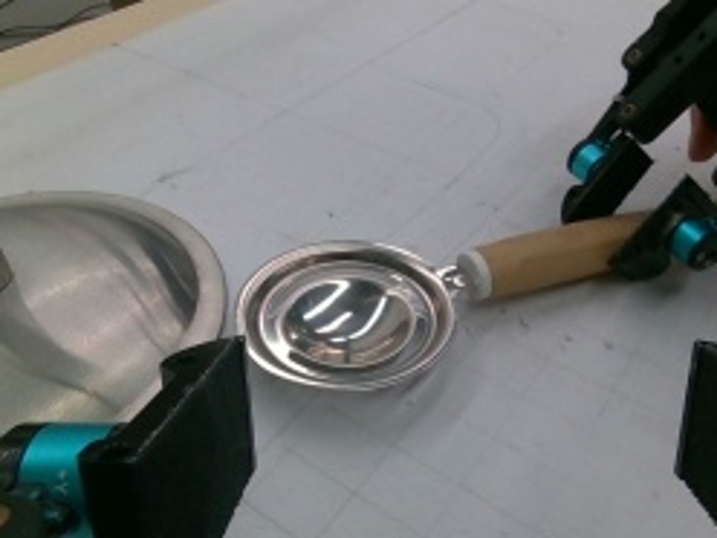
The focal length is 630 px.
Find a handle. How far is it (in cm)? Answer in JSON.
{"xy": [542, 258], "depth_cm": 22.4}
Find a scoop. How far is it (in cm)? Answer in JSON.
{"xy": [348, 310], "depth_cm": 21.3}
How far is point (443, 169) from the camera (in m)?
0.291
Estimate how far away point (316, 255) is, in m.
0.226
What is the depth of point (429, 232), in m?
0.259
